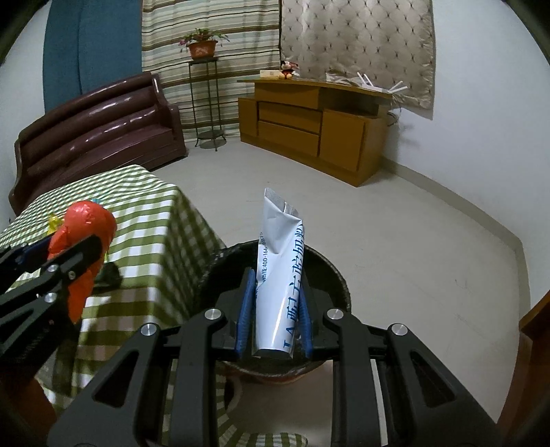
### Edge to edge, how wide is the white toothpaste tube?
Close to 2.4 centimeters.

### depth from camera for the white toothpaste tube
Depth: 10.6 centimeters.

